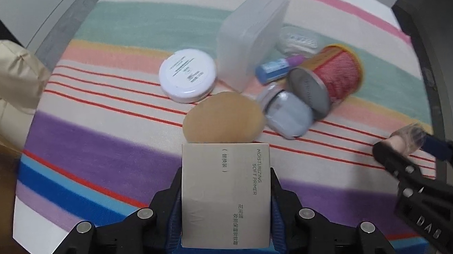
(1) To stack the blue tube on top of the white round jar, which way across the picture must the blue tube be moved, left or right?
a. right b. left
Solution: b
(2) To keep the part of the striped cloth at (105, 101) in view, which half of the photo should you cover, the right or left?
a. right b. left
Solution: a
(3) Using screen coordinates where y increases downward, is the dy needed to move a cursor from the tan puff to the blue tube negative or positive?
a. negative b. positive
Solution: a
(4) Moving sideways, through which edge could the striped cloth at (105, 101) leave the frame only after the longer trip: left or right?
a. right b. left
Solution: a
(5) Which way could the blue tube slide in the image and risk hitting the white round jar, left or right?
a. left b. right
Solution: a
